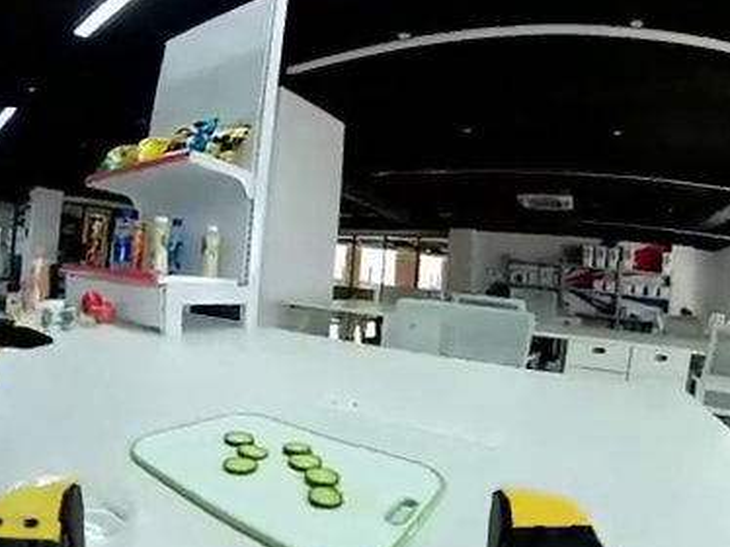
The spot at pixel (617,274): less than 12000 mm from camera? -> Yes
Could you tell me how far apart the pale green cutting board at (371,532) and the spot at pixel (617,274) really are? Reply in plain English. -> Best guess: 5925 mm.
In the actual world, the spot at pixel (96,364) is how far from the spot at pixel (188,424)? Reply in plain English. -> roughly 346 mm
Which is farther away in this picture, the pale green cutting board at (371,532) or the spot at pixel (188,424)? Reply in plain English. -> I'd go with the spot at pixel (188,424).
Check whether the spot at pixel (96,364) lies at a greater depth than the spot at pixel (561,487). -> Yes
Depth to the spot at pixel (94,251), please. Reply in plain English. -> Looks like 1339 mm.
